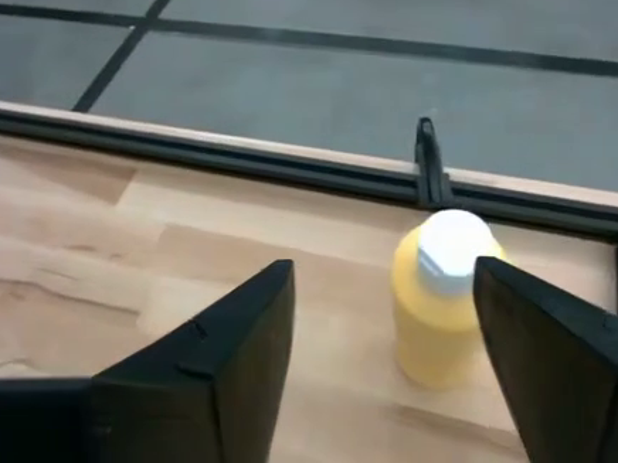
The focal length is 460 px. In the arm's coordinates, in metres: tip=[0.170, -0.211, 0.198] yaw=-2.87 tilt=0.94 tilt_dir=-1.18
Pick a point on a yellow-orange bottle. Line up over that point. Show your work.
Yellow-orange bottle: pixel (445, 300)
Going straight down, the gripper lands at: (421, 420)
Offset right in the picture ≈ 0.015 m
Offset up in the picture ≈ 0.024 m
Picture right, in the arm's axes = (cos(yaw), sin(yaw)) = (cos(-2.87), sin(-2.87)) = (-0.963, -0.268)
Picture up, in the arm's axes = (-sin(yaw), cos(yaw)) = (0.268, -0.963)
Move = offset right × picture right + offset up × picture up = 0.015 × (-0.963, -0.268) + 0.024 × (0.268, -0.963) = (-0.008, -0.027) m
New position = tip + move = (0.170, -0.211) + (-0.008, -0.027) = (0.162, -0.238) m
Distance to move = √((-0.008)² + (-0.027)²) = 0.028 m
Already lined up (within 0.02 m)? 0.028 ≥ 0.02, so no
